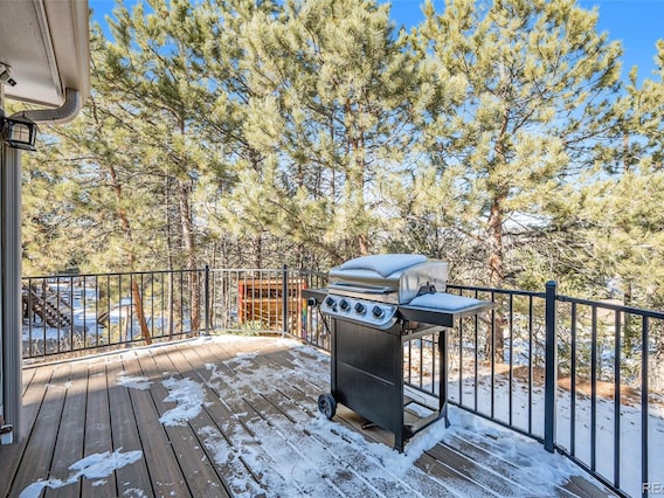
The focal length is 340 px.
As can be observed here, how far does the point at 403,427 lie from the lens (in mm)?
1885

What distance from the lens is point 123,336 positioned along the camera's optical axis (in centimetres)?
1011

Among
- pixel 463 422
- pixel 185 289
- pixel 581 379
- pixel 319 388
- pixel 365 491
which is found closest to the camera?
pixel 365 491

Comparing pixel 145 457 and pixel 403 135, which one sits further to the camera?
pixel 403 135

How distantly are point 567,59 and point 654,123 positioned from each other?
1.86 m

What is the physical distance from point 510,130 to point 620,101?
1.83m

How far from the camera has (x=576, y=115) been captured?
5.87 meters

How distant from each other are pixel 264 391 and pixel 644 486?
235cm

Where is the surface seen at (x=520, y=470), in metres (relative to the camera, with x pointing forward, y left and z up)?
(1.74, -0.99, -1.16)

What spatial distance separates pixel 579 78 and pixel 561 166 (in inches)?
76.7

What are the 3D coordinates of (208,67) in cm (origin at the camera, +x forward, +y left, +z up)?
(668, 240, 355)

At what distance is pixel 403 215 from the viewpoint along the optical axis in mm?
5566

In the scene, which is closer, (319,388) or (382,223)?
(319,388)

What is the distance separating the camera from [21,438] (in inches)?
83.2

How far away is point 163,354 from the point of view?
3.77m

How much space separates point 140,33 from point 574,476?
26.7 feet

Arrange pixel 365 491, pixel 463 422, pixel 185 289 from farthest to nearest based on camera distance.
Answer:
pixel 185 289, pixel 463 422, pixel 365 491

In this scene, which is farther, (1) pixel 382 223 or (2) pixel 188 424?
(1) pixel 382 223

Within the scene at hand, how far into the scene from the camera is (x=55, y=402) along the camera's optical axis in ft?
8.61

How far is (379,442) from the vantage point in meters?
2.02

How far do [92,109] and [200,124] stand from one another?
1.80 m

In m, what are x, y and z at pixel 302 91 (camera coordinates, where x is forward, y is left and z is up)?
(5.85, 0.51, 2.71)

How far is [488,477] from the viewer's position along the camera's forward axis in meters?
1.68
